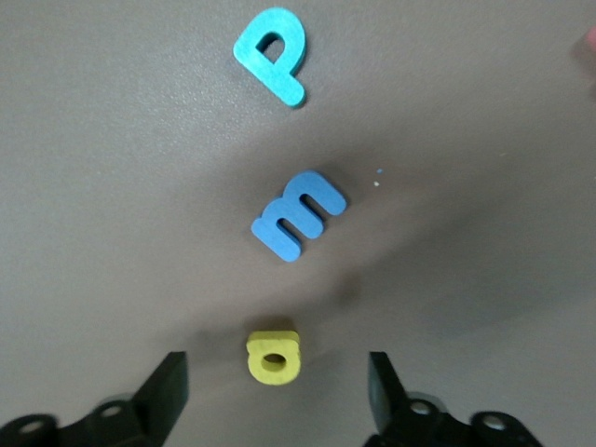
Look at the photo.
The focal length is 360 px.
Let me check the distance from the surface at (573,65) to the surface at (403,25).
Answer: As the crow flies, the surface at (573,65) to the surface at (403,25) is 0.068 m.
is the surface at (185,332) further away than 0.32 m from cam
Answer: nope
Please report the distance between the lens and the surface at (392,49).
Answer: The camera depth at the surface at (392,49) is 0.138 m.
